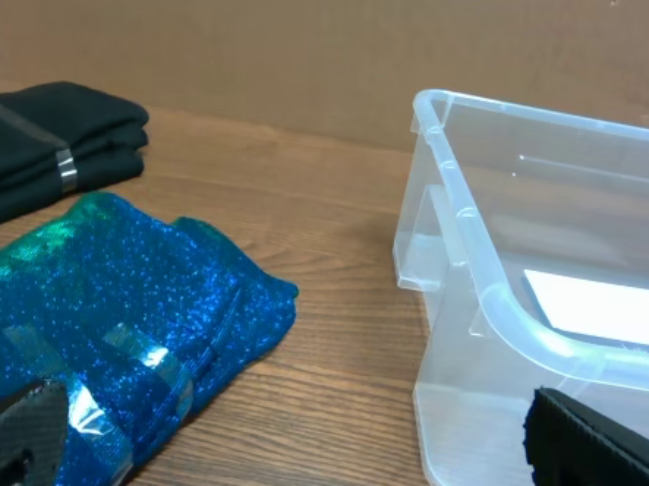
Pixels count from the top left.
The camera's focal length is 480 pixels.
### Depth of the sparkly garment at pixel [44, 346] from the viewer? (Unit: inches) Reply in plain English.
The sparkly garment at pixel [44, 346] has a depth from the camera of 8.3 in.

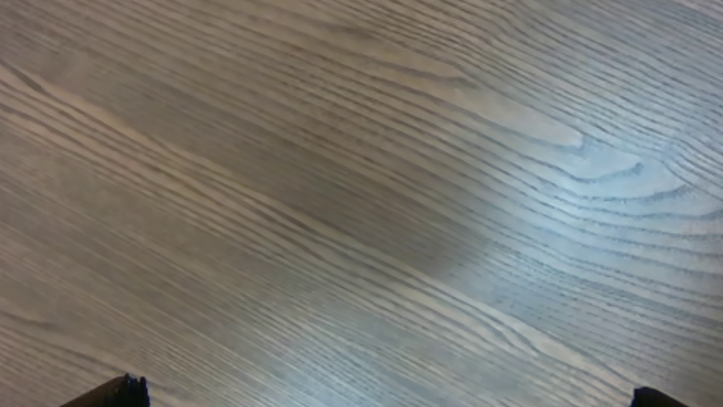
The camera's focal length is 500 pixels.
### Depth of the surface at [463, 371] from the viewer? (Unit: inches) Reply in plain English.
The surface at [463, 371] has a depth from the camera of 12.8 in.

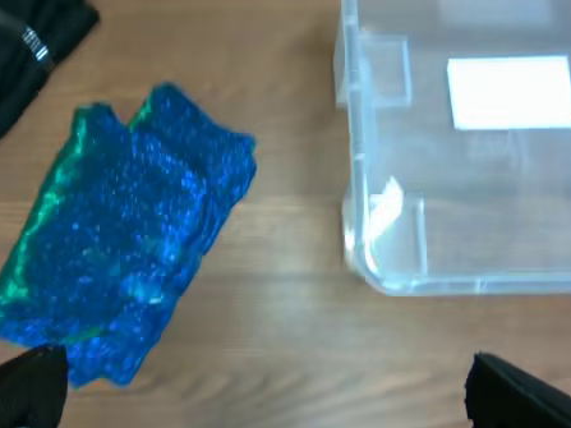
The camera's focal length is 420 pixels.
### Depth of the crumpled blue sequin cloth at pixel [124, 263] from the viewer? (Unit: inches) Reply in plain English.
The crumpled blue sequin cloth at pixel [124, 263] has a depth from the camera of 12.8 in.

